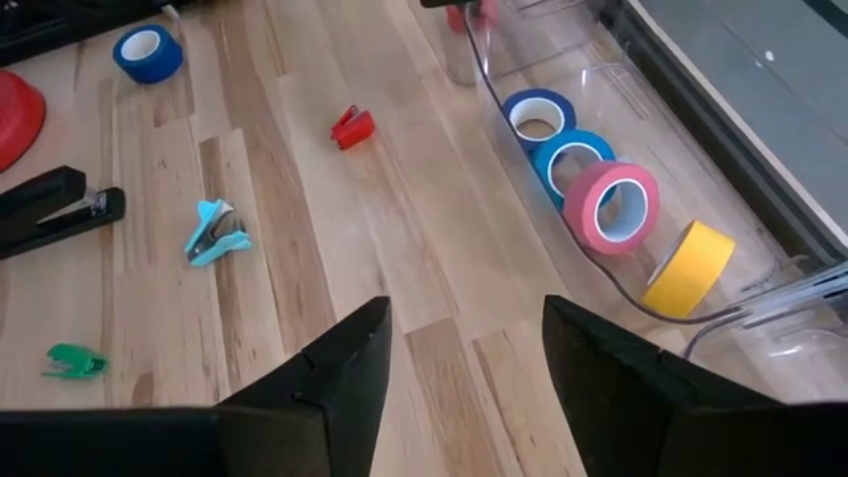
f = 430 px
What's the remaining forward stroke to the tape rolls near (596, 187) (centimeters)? 17.6 centimeters
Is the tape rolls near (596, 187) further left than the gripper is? nope
